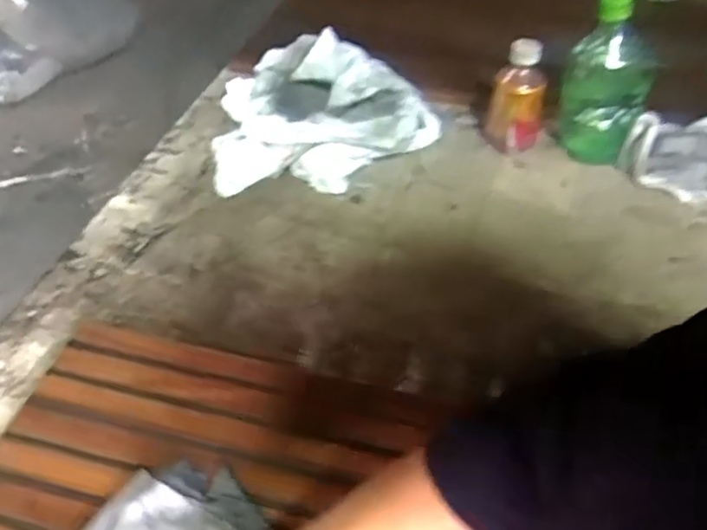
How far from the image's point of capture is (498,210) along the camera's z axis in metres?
0.76

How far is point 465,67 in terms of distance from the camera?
3.347 ft

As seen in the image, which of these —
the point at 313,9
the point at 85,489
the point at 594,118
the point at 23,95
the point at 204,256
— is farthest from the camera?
the point at 23,95

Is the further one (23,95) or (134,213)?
(23,95)

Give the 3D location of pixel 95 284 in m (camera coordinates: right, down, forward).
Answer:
(-0.269, 0.020, 0.664)

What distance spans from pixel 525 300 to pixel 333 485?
0.891ft

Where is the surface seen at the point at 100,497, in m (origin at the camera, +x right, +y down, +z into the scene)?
(-0.197, 0.181, 0.496)

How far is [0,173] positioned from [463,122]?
5.928 feet

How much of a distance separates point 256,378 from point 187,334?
0.294 feet

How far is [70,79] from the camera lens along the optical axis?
2.35m

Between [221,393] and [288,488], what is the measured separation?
106mm

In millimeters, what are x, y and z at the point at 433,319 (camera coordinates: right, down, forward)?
(78, 54, 622)

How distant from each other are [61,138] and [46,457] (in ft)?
7.20

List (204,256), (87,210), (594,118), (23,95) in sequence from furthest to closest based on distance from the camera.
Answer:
(23,95) → (87,210) → (594,118) → (204,256)

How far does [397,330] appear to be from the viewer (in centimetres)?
61.5

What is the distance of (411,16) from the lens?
1.19 meters

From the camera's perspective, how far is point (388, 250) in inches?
27.31

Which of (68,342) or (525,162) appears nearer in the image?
(68,342)

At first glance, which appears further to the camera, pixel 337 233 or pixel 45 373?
pixel 337 233

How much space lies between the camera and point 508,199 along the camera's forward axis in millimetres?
768

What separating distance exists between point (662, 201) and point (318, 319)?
434 mm

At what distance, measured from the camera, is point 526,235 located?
2.391ft

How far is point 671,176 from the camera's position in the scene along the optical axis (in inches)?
29.99
